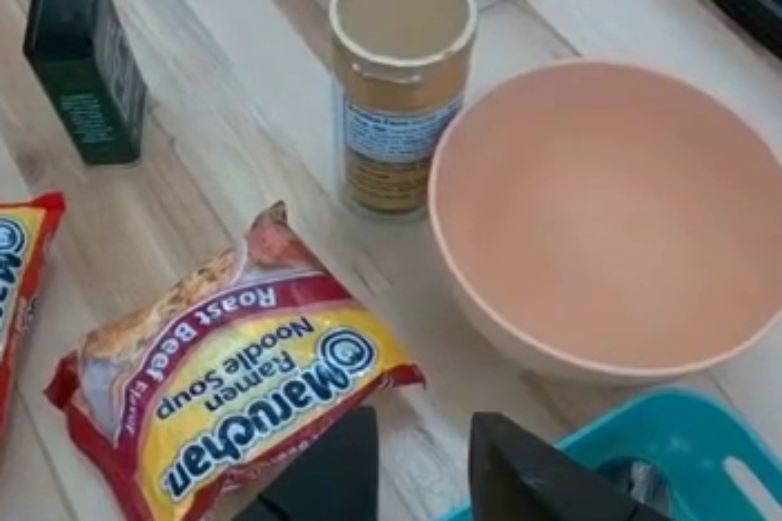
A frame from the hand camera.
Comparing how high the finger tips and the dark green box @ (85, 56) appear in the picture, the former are lower.
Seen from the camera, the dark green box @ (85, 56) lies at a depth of 31.6 cm.
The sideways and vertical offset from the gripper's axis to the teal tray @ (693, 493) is 12.6 cm right and 11.6 cm down.
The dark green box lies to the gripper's left.
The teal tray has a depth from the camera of 29.5 cm.
